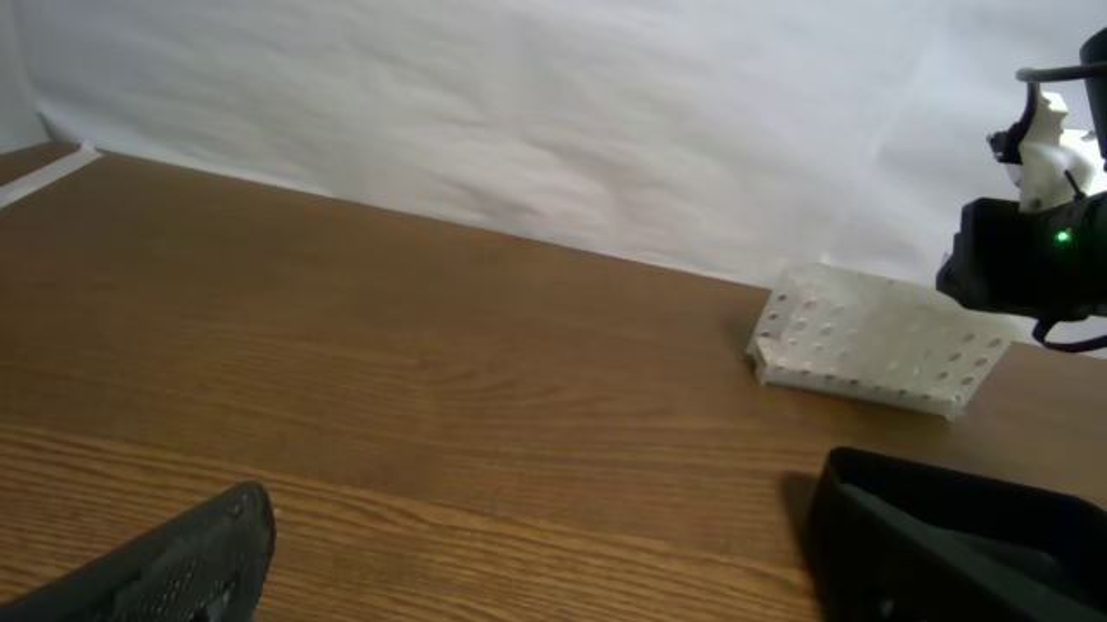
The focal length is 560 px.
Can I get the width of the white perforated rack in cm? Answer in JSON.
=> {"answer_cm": 10.3}
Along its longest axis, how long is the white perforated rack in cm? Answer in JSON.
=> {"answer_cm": 19.0}
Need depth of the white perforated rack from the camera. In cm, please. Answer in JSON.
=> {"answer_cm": 45.4}
